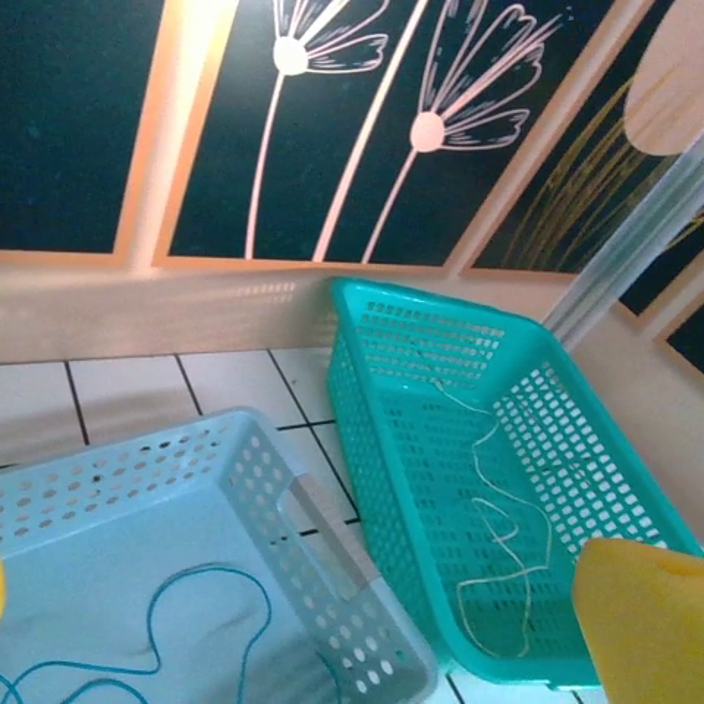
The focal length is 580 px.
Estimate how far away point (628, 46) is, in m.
0.492
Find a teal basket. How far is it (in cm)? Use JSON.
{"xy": [433, 373], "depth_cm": 62.1}
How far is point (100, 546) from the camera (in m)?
0.384
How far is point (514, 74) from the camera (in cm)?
46.5
